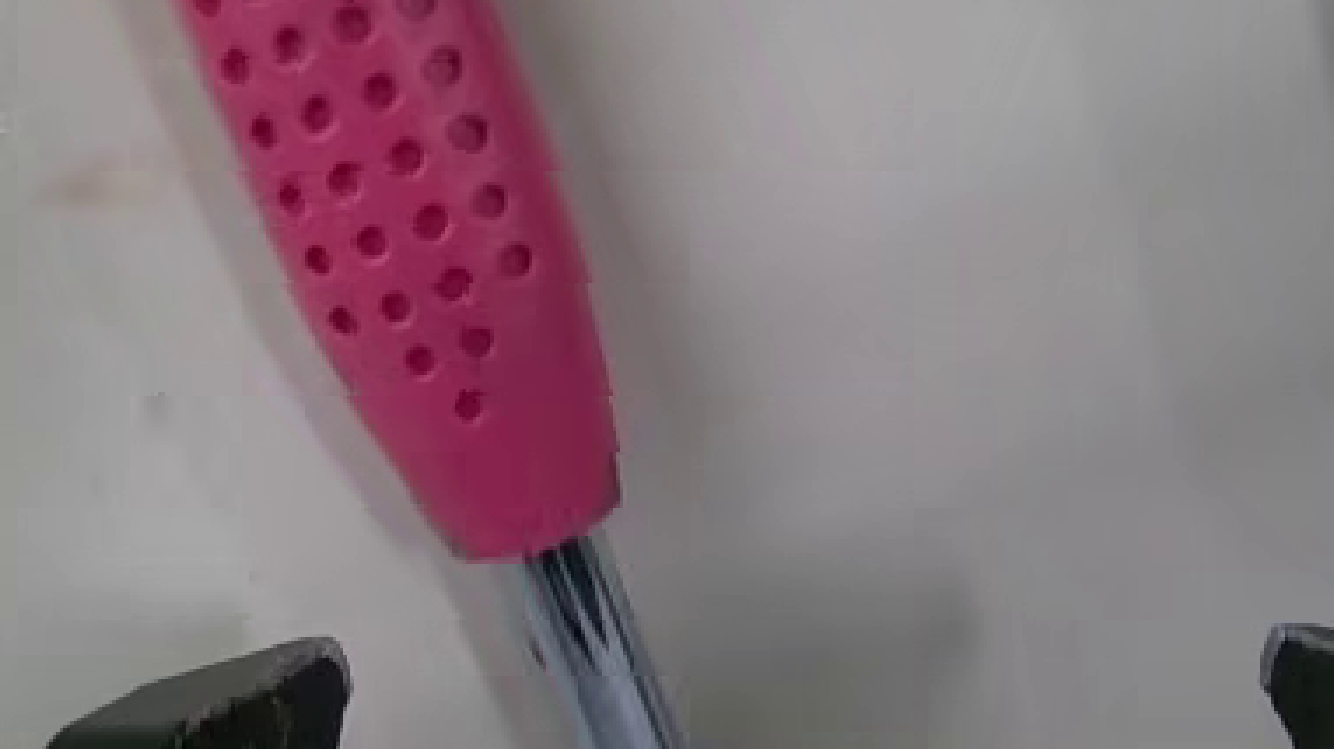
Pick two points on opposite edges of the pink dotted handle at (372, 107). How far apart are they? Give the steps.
Physical size ≈ 2.0 cm
Edges: (242, 161), (504, 53)
Size in the image = √((504 − 242)² + (161 − 53)²) = 283 px
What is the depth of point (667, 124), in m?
0.103
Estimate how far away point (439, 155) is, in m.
0.093
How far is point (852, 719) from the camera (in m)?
0.122
